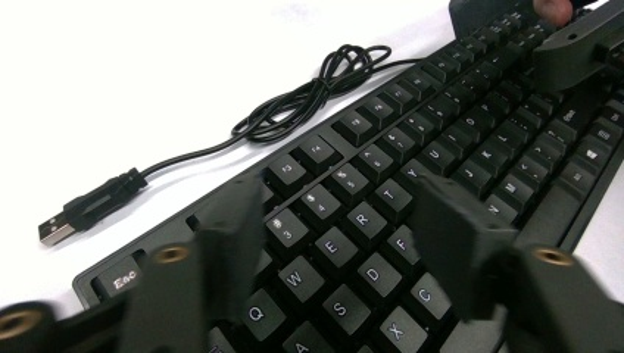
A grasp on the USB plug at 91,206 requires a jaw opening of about 0.5 inches.
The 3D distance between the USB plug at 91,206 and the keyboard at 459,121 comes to 7.5 inches.
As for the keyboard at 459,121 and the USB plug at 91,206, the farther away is the keyboard.
